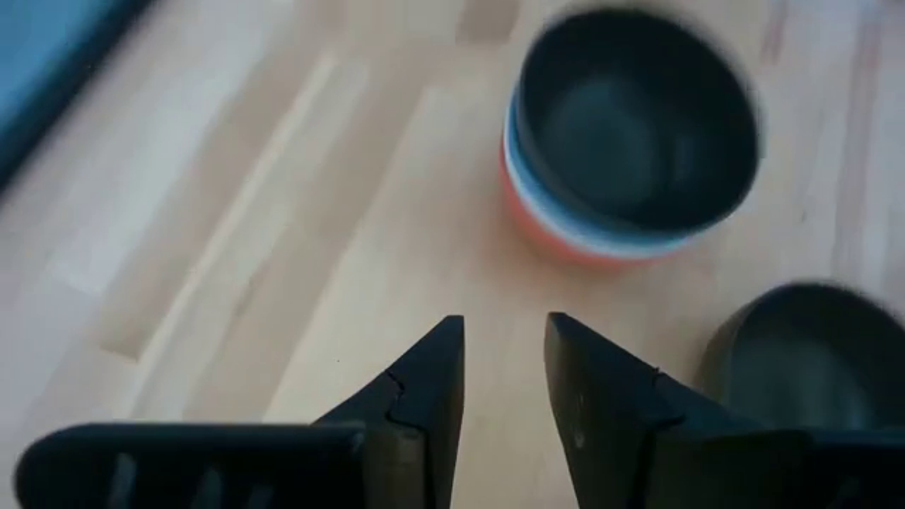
how far to strafe and how far to raise or lower to aim at the black bowl near (637, 122)
Report lengths in inches. A rough figure will do. 4 in right; 1 in up.
Would the black bowl near (637, 122) remain out ahead of the end effector after it moves 4 in forward? Yes.
